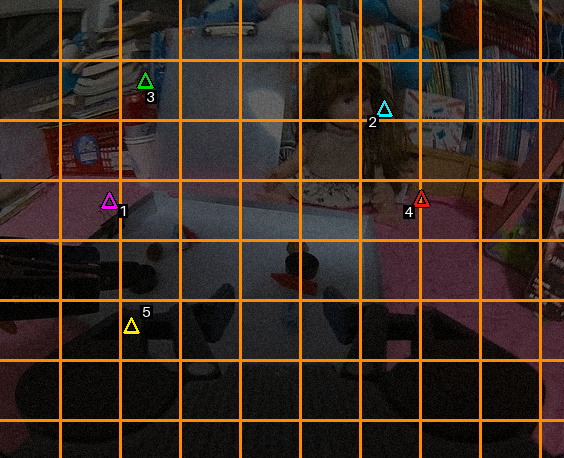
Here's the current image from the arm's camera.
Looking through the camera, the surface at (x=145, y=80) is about 436mm away.
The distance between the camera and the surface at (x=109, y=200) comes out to 416mm.
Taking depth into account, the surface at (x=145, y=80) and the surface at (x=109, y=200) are 250mm apart.
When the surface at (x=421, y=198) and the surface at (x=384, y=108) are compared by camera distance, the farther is the surface at (x=421, y=198).
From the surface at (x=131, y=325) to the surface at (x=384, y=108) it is 397mm.
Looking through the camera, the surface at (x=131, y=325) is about 71mm away.
